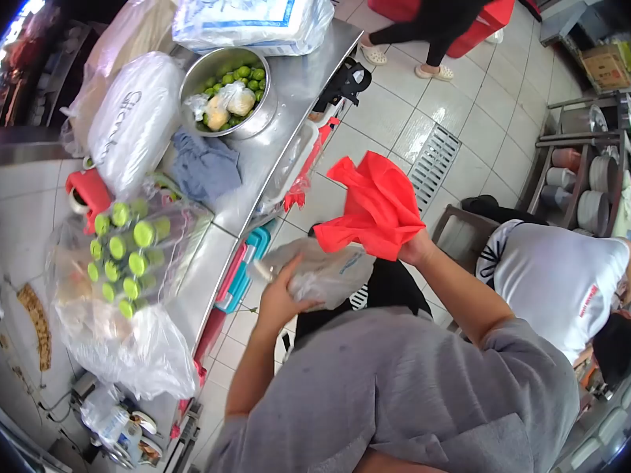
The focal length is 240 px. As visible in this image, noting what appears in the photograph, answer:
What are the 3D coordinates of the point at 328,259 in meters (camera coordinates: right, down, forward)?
(0.028, 0.052, 0.546)

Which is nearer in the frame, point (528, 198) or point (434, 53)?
point (434, 53)

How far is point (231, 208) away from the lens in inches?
19.44

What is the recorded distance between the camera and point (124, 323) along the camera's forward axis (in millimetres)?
455

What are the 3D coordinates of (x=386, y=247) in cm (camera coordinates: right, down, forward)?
(11.9, 1.8, 39.6)

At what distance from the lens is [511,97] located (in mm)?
994

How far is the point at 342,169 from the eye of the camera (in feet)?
1.284

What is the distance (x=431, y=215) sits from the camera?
1234 mm

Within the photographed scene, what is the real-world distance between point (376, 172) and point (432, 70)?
114.6 centimetres

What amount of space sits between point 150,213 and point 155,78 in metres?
0.254

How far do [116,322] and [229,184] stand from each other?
48.8cm

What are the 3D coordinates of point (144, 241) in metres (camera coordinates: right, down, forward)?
(-0.273, 0.008, 0.318)

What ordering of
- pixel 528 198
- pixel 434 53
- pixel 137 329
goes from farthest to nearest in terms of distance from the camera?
1. pixel 528 198
2. pixel 434 53
3. pixel 137 329

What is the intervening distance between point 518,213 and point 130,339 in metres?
1.949

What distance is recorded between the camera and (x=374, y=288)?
71.8 centimetres

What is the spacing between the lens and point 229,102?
14.96 inches

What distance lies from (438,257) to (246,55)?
1.852ft

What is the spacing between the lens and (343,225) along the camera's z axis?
38.1cm

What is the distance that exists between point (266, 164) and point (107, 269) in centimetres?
38.9

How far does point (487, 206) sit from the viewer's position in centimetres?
115.9

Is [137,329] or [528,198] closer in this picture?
[137,329]

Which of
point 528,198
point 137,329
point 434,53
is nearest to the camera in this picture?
point 137,329
